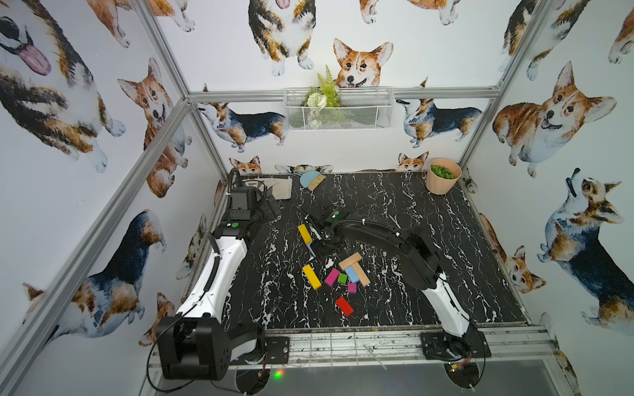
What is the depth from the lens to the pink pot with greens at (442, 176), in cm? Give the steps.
Edge pixels: (427, 173), (457, 180)
Real size: about 12.8 cm
Size in pixels = sqrt((457 - 427)^2 + (180 - 173)^2) = 31 px
Focal length: about 250 px
Depth = focal length * real size / size in pixels = 250 * 12.8 / 31 = 103.2 cm
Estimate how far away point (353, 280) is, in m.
0.89
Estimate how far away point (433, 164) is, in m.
1.14
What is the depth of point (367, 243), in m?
0.63
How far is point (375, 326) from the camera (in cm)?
80.4
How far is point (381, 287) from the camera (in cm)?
87.9
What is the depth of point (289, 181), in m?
1.21
